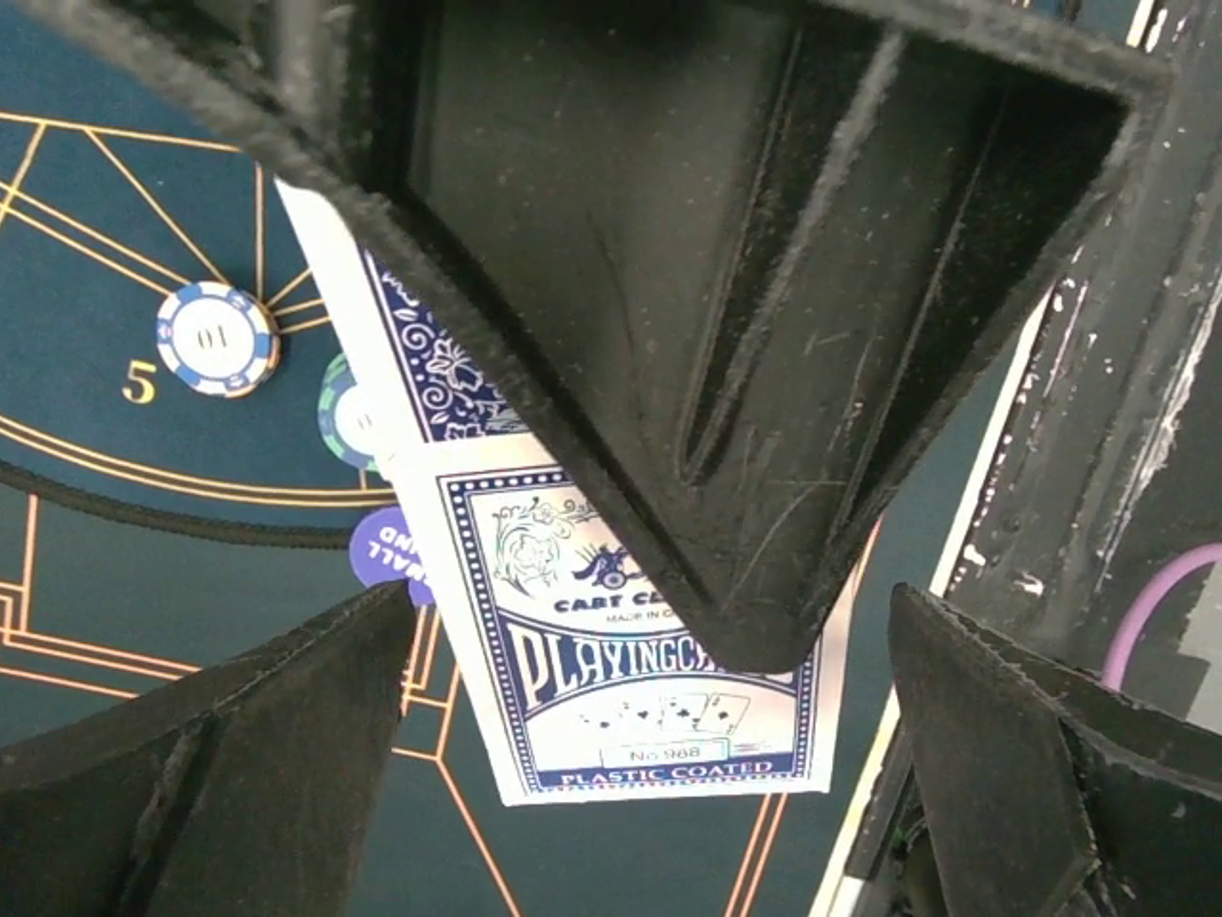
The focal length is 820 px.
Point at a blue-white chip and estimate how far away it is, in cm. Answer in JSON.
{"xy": [218, 339], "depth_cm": 29.4}
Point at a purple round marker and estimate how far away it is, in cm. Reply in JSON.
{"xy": [386, 547], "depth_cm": 33.0}
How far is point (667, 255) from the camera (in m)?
0.075
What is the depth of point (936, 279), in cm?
7.9
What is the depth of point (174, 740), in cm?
7.9
